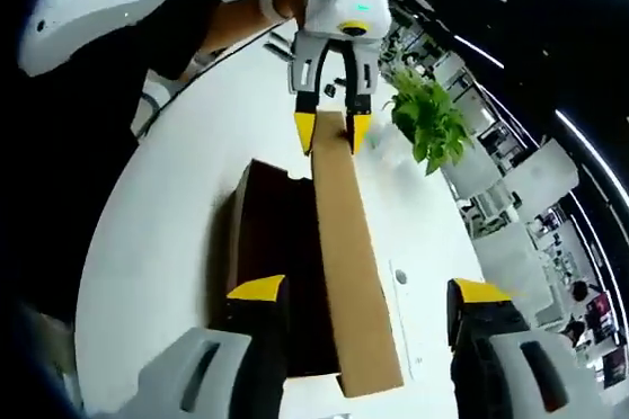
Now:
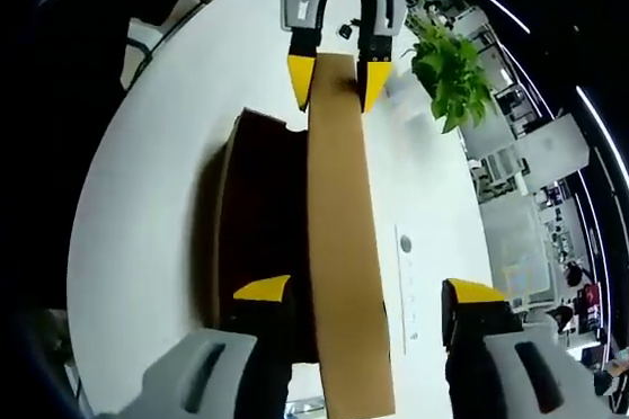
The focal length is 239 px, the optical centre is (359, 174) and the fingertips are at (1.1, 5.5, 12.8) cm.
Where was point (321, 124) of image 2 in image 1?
[323, 164]
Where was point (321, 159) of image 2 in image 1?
[326, 189]
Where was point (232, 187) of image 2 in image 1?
[246, 226]
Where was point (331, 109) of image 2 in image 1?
[330, 153]
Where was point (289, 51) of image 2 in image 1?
[295, 109]
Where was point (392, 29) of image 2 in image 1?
[370, 89]
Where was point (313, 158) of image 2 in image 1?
[320, 188]
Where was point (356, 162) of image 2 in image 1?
[353, 191]
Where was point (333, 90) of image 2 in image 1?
[330, 139]
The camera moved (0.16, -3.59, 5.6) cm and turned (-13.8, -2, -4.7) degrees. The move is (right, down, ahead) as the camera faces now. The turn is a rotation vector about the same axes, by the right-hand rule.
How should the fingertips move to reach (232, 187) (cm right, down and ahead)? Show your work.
Match in image 1: (246, 226)
Lens distortion: too large to triangulate
Estimated depth ~ 22.4 cm
Right of the camera ~ -13.3 cm
Down from the camera ~ 1.4 cm
From the fingertips = (right, down, depth) - fingertips = (-13.3, 1.4, 22.4) - (1.1, 5.5, 12.8) = (-14.4, -4.1, 9.6) cm
Would the fingertips close on that exact spot? no
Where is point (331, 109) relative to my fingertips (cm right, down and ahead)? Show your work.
Match in image 1: (330, 153)
Lens distortion: too large to triangulate
Estimated depth ~ 17.6 cm
Right of the camera = (x - centre x) * depth / focal length = (331 - 359) * 17.6 / 239 = -2.1 cm
Down from the camera = (y - centre y) * depth / focal length = (109 - 174) * 17.6 / 239 = -4.8 cm
From the fingertips = (right, down, depth) - fingertips = (-2.1, -4.8, 17.6) - (1.1, 5.5, 12.8) = (-3.2, -10.3, 4.8) cm
Would the fingertips close on that exact spot? no
